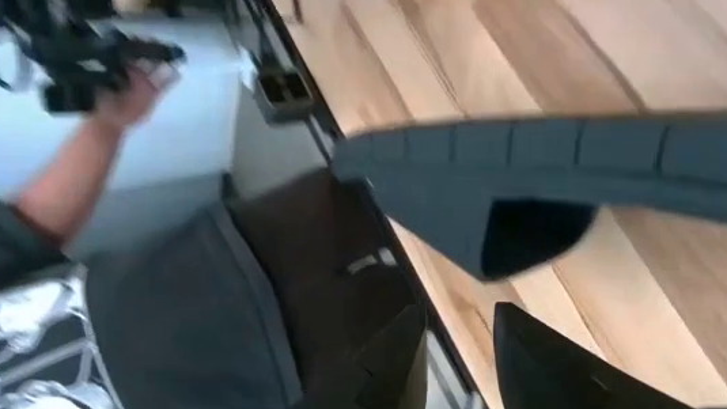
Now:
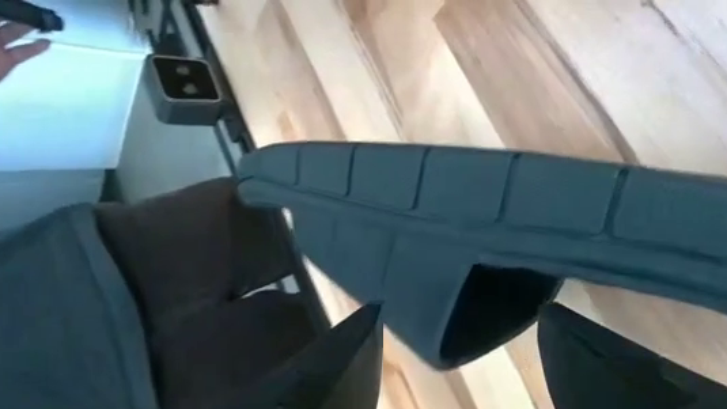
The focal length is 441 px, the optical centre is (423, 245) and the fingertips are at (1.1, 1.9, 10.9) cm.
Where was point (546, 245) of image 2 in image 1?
[540, 177]
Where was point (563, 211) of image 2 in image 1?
[544, 150]
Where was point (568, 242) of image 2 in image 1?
[553, 174]
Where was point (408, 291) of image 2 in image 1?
[453, 222]
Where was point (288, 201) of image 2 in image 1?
[369, 172]
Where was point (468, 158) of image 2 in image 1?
[481, 129]
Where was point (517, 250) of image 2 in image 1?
[518, 182]
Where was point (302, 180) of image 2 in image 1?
[375, 154]
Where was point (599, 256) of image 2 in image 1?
[573, 181]
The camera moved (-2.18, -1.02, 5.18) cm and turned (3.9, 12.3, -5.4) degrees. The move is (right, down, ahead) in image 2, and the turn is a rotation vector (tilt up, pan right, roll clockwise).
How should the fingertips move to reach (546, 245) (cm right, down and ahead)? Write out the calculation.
Same point in image 1: (540, 177)
Lens distortion: small
With the camera's turn undone = (540, 177) rotated by (-3.9, -12.3, 5.4) degrees = (447, 216)
Shift in x = 447 − 546 = -99 px
Pixels from centre = 447 − 423 = 24 px
Depth = (focal length × move right − pixels from centre × move ahead) ÷ shift = (441 × (-2.18) − 24 × 5.18) ÷ (-99) = (-961.38 − 124.32) ÷ (-99) = -1085.7 ÷ (-99) = 11.0 cm
Right of the camera = (x − centre x) × depth ÷ focal length = (546 − 423) × 11.0 ÷ 441 = 3.1 cm
Down from the camera = (y − centre y) × depth ÷ focal length = (245 − 245) × 11.0 ÷ 441 = 0.0 cm
From the fingertips = (right, down, depth) − fingertips = (3.1, 0.0, 11.0) − (1.1, 1.9, 10.9) = (2.0, -1.9, 0.1) cm
Is that point where the fingertips would close? maybe
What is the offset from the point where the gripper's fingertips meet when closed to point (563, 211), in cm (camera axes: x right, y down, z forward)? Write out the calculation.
Same point in image 1: (544, 150)
Lens distortion: small
With the camera's turn undone = (544, 150) rotated by (-3.9, -12.3, 5.4) degrees = (452, 191)
Shift in x = 452 − 563 = -111 px
Pixels from centre = 452 − 423 = 29 px
Depth = (focal length × move right − pixels from centre × move ahead) ÷ shift = (441 × (-2.18) − 29 × 5.18) ÷ (-111) = (-961.38 − 150.22) ÷ (-111) = -1111.6 ÷ (-111) = 10.0 cm
Right of the camera = (x − centre x) × depth ÷ focal length = (563 − 423) × 10.0 ÷ 441 = 3.2 cm
Down from the camera = (y − centre y) × depth ÷ focal length = (211 − 245) × 10.0 ÷ 441 = -0.8 cm
From the fingertips = (right, down, depth) − fingertips = (3.2, -0.8, 10.0) − (1.1, 1.9, 10.9) = (2.1, -2.7, -0.9) cm
Is that point where the fingertips would close? no
